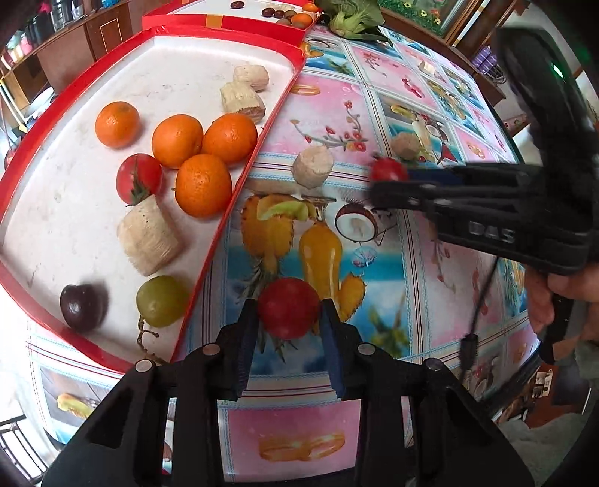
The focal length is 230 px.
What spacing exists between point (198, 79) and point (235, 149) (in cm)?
12.1

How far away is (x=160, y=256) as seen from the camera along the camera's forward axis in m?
0.099

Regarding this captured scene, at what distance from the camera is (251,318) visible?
101mm

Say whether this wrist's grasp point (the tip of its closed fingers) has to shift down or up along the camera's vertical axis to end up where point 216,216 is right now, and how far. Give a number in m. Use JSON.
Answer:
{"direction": "up", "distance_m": 0.053}

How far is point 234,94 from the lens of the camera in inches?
5.50

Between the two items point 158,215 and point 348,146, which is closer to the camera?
point 158,215

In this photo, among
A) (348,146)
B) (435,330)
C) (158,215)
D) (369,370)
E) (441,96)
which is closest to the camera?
(369,370)

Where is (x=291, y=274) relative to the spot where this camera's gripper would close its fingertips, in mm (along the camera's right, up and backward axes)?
(2, 17, -8)

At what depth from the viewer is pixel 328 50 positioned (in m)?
0.241

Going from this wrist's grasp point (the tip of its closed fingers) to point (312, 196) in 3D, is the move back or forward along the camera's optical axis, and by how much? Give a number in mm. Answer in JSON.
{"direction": "forward", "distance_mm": 27}

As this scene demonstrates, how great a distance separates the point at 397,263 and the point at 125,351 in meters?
0.189

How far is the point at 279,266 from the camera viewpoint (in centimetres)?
13.9

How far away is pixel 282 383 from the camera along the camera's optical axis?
11.7 cm

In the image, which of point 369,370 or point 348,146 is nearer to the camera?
point 369,370

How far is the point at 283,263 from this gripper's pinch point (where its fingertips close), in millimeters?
26

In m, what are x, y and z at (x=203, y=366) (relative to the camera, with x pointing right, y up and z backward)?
(-0.029, -0.041, -0.067)

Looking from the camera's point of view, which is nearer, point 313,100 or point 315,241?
point 315,241

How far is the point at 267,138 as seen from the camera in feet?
0.547

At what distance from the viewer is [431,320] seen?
14.7 centimetres

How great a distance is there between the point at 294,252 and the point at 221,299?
5.3 cm

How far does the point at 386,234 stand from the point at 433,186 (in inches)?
2.43

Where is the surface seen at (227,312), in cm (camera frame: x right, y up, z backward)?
(-3.4, -3.8, -12.5)

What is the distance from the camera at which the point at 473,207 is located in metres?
0.070

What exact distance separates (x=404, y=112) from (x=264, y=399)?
1.031 feet

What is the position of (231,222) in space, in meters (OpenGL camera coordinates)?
(-0.035, 0.014, -0.141)

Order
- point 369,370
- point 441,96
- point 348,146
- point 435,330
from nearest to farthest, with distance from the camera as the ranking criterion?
point 369,370, point 435,330, point 348,146, point 441,96

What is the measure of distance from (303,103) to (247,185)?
0.356 ft
